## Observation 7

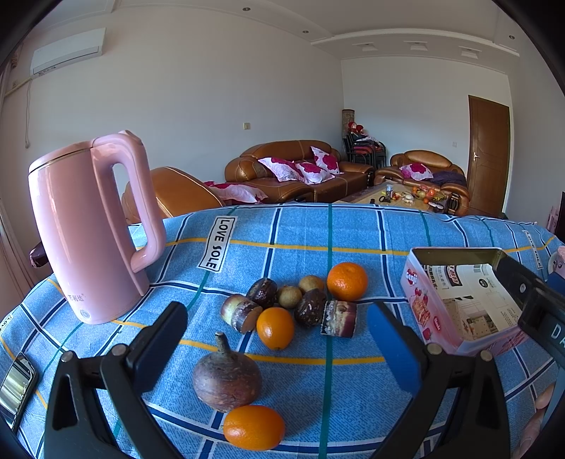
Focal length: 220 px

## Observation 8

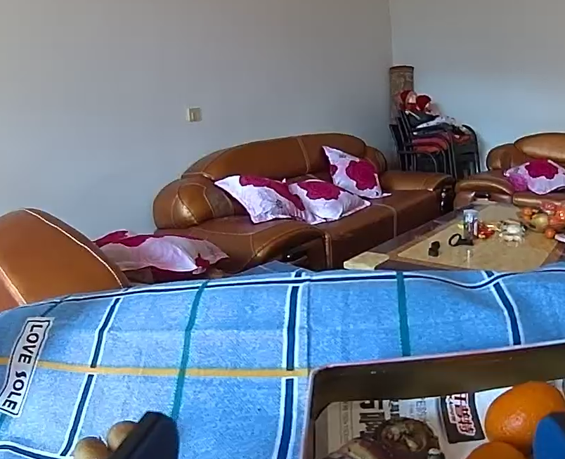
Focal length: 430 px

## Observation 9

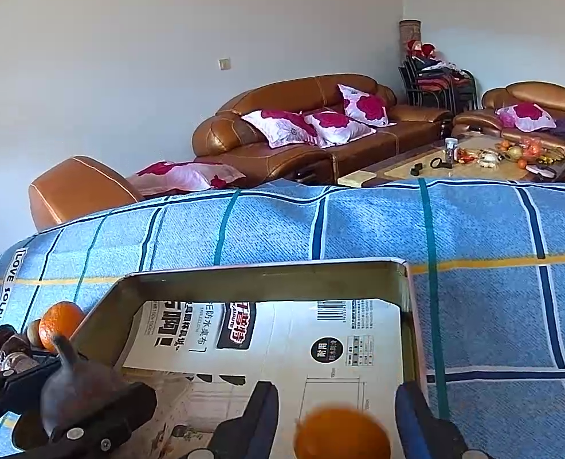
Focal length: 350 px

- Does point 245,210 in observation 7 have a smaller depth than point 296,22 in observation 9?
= yes
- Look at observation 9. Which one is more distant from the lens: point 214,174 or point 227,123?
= point 227,123
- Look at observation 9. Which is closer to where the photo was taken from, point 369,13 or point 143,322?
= point 143,322
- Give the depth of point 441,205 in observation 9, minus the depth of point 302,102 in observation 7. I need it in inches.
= -106.8
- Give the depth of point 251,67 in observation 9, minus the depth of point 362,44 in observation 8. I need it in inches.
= -49.9
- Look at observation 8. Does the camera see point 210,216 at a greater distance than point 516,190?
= no
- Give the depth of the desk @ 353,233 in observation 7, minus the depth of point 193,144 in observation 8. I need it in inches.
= -95.9
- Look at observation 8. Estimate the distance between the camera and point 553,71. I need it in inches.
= 130.1
